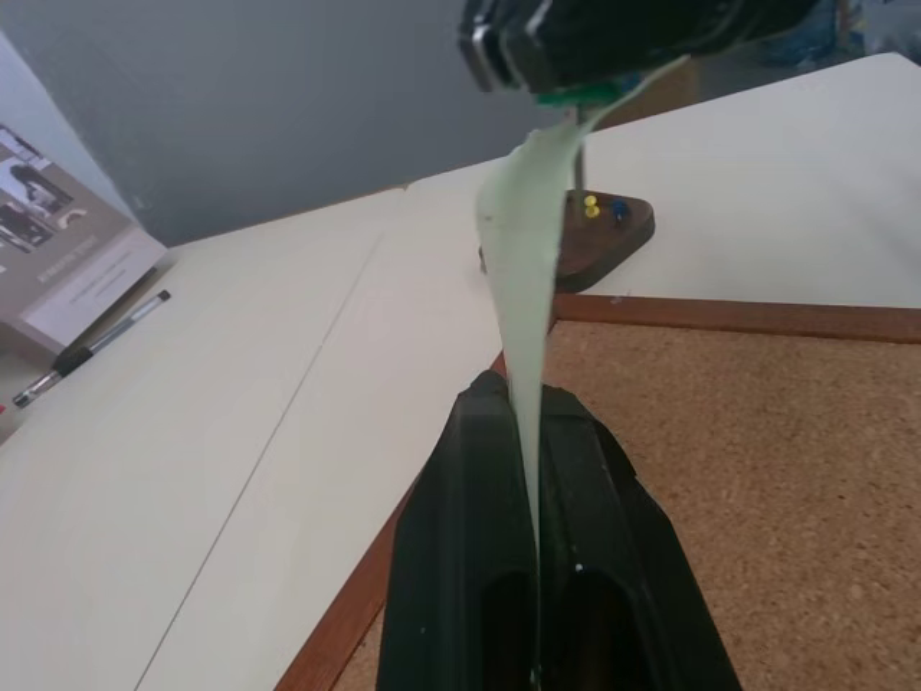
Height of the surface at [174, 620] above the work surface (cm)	0
